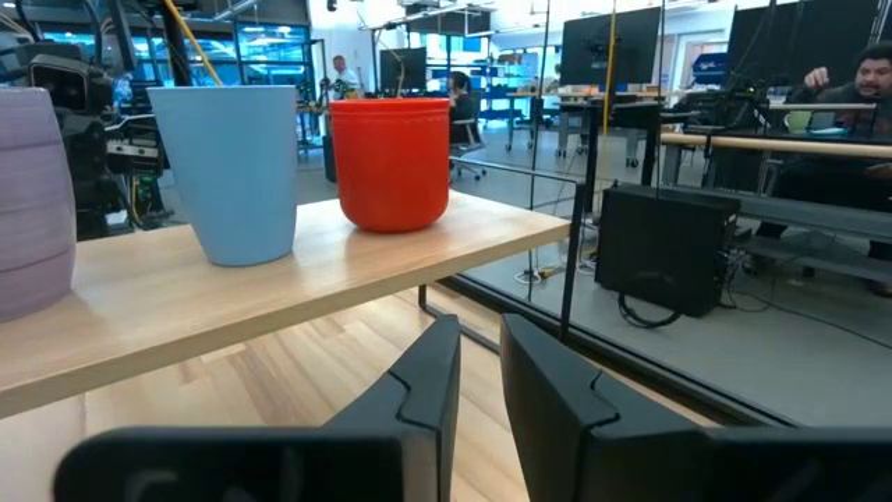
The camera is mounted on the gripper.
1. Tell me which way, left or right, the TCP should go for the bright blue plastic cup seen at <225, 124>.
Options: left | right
left
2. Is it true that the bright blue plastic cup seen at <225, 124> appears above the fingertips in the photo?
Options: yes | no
yes
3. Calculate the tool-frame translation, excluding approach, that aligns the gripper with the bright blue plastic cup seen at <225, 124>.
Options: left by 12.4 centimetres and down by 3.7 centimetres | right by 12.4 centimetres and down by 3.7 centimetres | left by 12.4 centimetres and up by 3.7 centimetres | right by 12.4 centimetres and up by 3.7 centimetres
left by 12.4 centimetres and up by 3.7 centimetres
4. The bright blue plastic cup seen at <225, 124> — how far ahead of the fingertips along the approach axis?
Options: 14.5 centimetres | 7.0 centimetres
14.5 centimetres
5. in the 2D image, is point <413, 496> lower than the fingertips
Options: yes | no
yes
